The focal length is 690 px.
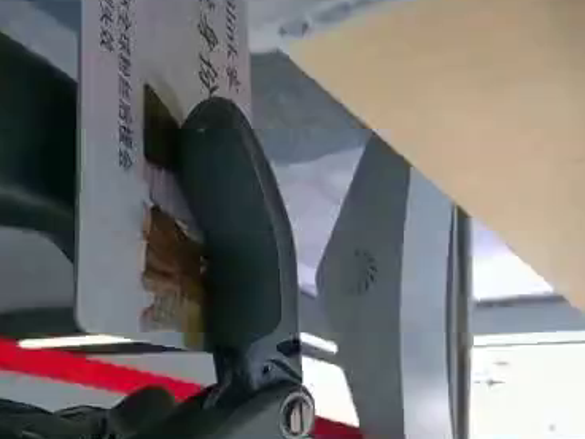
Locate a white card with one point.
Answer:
[148,89]

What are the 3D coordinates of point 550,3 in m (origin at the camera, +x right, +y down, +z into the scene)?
(0.083, -0.069, 0.235)

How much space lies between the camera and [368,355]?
1.27m

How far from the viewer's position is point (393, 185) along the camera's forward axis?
4.385ft

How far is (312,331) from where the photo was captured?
3237mm

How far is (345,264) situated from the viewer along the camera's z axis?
1.35 m

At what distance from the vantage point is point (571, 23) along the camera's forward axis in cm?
24.4

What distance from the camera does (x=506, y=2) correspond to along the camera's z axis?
0.23m

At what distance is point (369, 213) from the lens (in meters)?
1.35

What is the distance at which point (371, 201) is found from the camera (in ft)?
4.46

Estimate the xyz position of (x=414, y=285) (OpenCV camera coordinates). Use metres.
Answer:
(0.228, 0.127, 1.315)
